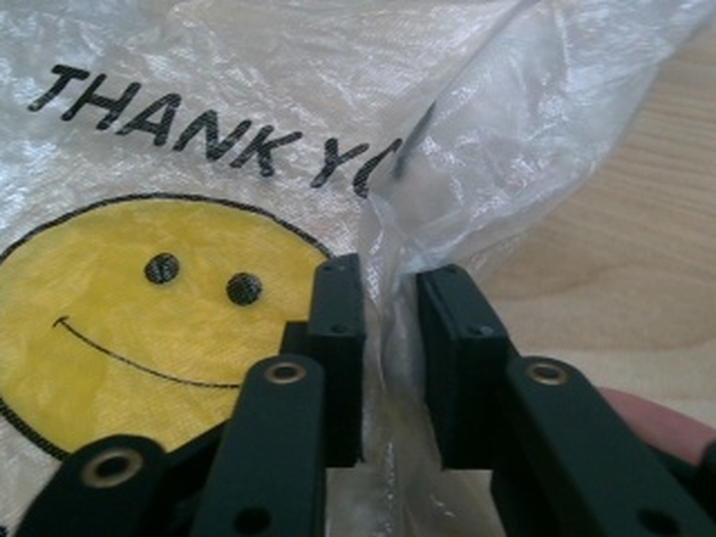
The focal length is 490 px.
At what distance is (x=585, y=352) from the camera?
0.383ft

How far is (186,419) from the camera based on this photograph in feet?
0.263

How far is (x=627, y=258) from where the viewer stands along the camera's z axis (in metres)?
0.132

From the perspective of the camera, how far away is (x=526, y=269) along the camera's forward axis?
0.123 meters

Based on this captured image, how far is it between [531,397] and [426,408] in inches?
0.93

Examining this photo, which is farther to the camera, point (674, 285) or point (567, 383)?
point (674, 285)

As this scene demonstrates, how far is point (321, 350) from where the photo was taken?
0.236 ft

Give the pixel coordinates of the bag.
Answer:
[153,144]

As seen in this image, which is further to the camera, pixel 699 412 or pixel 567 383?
pixel 699 412

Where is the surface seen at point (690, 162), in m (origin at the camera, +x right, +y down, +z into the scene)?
(0.103, -0.033, 0.152)

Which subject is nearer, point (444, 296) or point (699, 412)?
point (444, 296)

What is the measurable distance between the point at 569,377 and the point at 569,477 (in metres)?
0.020

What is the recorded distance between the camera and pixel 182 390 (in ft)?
0.270

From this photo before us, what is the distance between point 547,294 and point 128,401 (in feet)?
0.322

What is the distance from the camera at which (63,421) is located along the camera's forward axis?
78mm

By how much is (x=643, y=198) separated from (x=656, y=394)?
0.199 ft

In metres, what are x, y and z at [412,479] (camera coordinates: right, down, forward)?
(0.009, 0.034, 0.079)

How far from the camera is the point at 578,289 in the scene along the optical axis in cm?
12.6
